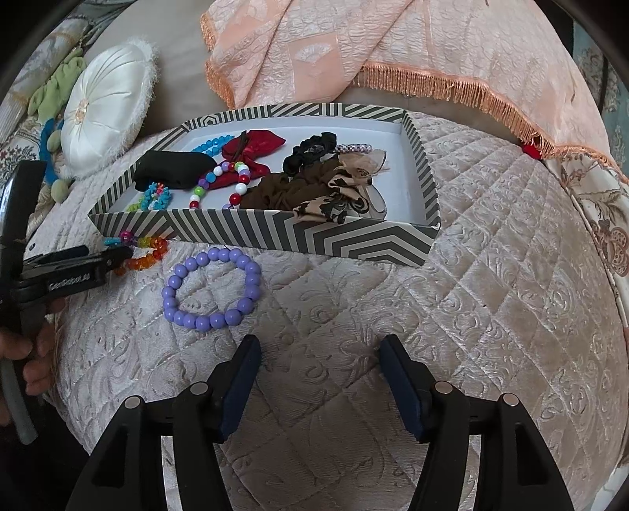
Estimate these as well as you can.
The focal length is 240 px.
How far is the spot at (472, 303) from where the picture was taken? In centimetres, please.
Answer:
12.6 centimetres from the camera.
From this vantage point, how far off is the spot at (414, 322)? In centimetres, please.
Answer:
It's roughly 12.3 centimetres from the lens.
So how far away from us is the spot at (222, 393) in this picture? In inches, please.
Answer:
Estimated at 2.8 inches.
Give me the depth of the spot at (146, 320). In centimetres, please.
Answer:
Roughly 13.1 centimetres.
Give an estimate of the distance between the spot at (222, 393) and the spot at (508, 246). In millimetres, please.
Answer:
I get 213 millimetres.
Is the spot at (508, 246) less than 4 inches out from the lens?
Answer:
no
